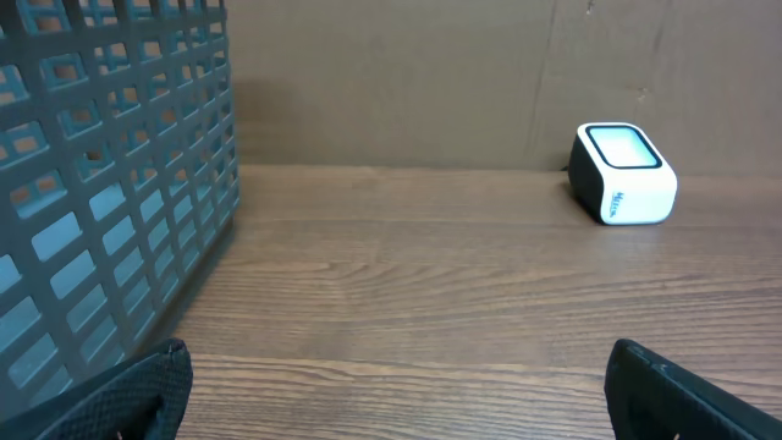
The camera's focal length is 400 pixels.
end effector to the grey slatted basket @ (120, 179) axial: 0.142 m.
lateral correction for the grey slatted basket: Left.
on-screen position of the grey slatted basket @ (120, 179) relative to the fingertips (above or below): Above.
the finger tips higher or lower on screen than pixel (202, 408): Higher.
